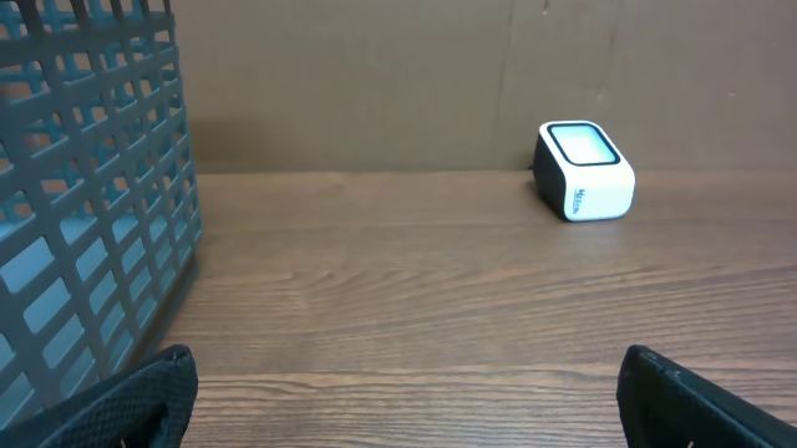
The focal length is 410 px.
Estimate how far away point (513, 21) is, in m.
0.52
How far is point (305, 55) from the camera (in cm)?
53.7
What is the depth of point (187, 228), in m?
0.34
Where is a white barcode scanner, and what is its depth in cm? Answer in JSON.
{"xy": [585, 179], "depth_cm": 46.0}
